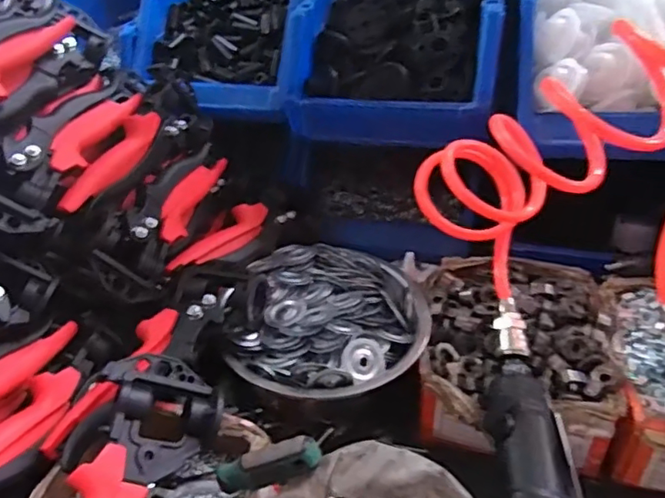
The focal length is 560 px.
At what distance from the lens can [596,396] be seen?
0.430 metres

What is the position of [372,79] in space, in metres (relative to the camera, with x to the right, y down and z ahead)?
(0.039, -0.175, 0.582)

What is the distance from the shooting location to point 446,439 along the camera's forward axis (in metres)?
0.467

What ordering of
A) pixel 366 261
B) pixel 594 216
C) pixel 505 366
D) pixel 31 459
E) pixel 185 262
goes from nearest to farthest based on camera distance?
pixel 31 459 < pixel 505 366 < pixel 185 262 < pixel 366 261 < pixel 594 216

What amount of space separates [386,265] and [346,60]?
22.0 centimetres

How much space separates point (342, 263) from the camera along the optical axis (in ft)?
1.766

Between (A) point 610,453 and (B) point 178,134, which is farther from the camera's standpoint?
(B) point 178,134

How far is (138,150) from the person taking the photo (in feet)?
1.645

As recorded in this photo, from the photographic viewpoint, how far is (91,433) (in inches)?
14.97

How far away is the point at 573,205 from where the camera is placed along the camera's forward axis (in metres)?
0.831

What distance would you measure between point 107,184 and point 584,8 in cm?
45.8

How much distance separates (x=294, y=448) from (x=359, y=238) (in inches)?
13.14

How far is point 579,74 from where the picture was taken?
20.11 inches

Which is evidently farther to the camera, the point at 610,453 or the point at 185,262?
the point at 185,262

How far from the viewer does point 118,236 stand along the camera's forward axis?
0.448 meters

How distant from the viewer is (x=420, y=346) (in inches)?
18.39

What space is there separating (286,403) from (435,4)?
0.420 metres

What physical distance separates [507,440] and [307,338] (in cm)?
15.7

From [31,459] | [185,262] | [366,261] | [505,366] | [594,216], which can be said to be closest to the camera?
[31,459]

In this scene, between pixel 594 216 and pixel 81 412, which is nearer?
pixel 81 412

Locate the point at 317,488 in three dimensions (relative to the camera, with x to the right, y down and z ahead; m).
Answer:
(-0.010, 0.142, 0.342)

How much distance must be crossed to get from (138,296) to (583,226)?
623 mm

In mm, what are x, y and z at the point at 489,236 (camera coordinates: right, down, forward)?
(128, -11, 491)
